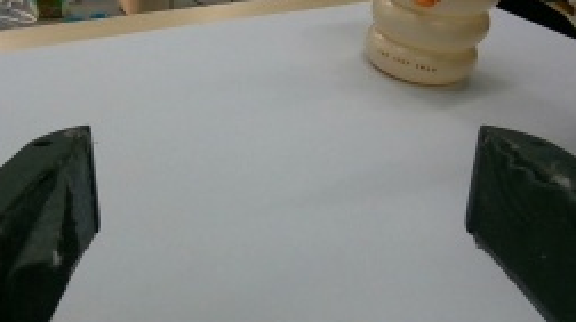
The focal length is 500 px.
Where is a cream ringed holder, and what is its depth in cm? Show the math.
Location: (433, 17)
Endpoints: (372, 5), (488, 30)
Size in pixels = √((488 − 372)² + (30 − 5)²) = 119 px
True size ≈ 10.1 cm
Distance from the camera = focal length × true size / size in pixels = 500 × 10.1 / 119 = 42.4 cm
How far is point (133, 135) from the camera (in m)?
0.348
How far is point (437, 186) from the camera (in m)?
0.329
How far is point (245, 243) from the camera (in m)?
0.273
